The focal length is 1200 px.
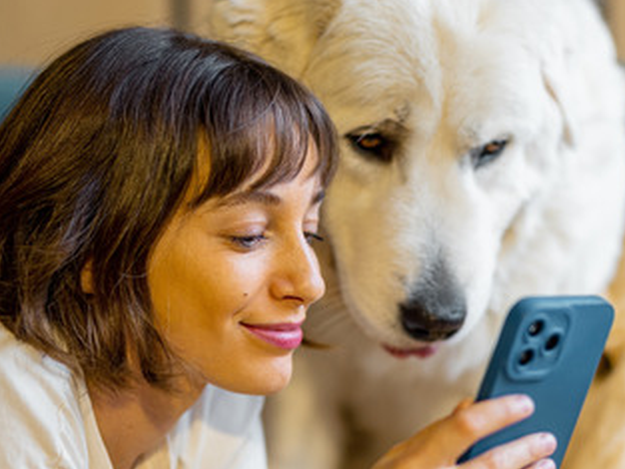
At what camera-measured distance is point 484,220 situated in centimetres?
123

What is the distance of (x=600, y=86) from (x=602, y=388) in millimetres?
354

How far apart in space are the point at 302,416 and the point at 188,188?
0.58m

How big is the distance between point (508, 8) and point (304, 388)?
19.1 inches

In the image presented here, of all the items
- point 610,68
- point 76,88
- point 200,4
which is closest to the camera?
point 76,88

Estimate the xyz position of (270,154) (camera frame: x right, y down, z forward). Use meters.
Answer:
(-0.03, -0.06, 0.90)

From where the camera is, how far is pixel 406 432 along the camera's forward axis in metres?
1.47

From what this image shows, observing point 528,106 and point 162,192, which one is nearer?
point 162,192

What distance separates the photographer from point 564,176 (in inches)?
54.0

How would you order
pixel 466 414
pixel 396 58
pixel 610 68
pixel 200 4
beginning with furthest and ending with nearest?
pixel 200 4 > pixel 610 68 > pixel 396 58 > pixel 466 414

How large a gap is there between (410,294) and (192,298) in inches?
12.9

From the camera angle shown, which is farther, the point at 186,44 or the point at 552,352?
the point at 186,44

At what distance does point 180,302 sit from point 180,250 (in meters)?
0.04

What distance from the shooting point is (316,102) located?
988mm

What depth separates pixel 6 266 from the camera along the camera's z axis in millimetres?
888

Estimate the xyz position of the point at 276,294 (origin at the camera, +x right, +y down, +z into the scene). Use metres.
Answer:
(-0.03, 0.04, 0.89)

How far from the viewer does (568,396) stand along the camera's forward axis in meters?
0.84

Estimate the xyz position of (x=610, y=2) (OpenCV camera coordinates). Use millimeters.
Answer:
(626, -487, 2508)

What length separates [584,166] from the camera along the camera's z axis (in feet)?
4.58

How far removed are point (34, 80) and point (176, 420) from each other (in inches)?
11.6

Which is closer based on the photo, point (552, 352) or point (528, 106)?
point (552, 352)

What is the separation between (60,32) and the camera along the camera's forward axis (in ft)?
8.40

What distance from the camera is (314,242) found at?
1.31m
